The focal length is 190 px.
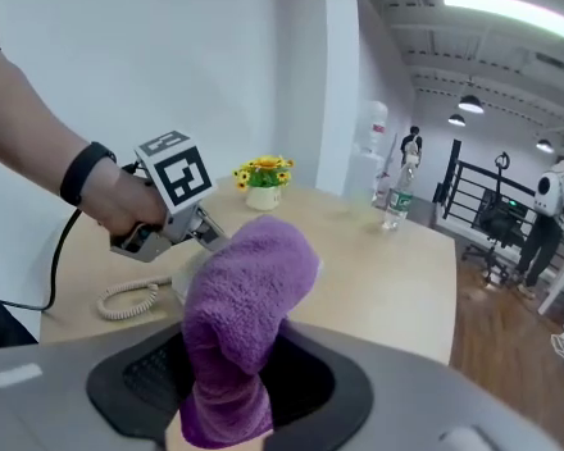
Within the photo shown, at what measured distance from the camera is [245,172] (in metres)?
0.553

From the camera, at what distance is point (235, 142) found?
0.972 meters

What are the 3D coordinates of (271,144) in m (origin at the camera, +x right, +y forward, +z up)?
(-0.055, 1.191, 0.519)

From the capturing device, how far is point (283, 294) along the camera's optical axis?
89mm

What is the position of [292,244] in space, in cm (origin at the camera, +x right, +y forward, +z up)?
(0.6, 10.3, -1.0)

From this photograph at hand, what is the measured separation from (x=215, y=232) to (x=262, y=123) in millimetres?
1028

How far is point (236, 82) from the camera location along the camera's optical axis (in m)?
0.836

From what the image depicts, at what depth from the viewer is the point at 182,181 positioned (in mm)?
181

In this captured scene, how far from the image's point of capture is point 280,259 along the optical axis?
0.096 m

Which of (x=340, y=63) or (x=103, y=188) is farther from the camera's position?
(x=340, y=63)

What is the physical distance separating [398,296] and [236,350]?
402 millimetres

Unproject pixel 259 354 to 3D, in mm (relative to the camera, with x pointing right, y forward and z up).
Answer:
(-7, 72, -54)

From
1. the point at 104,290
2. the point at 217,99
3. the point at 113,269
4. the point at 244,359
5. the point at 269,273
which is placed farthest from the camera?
the point at 217,99

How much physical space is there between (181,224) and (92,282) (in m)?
0.291

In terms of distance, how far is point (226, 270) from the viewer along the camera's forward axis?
83 mm

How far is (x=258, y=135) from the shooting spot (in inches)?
42.57

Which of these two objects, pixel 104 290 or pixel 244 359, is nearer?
pixel 244 359

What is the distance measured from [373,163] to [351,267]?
1563mm

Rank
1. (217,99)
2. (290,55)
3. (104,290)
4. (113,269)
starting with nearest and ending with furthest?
(104,290), (113,269), (217,99), (290,55)

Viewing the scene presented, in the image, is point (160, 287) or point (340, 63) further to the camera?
point (340, 63)

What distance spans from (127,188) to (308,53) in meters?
1.329

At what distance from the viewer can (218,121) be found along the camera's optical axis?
84.6cm

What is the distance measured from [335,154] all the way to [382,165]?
0.825 meters
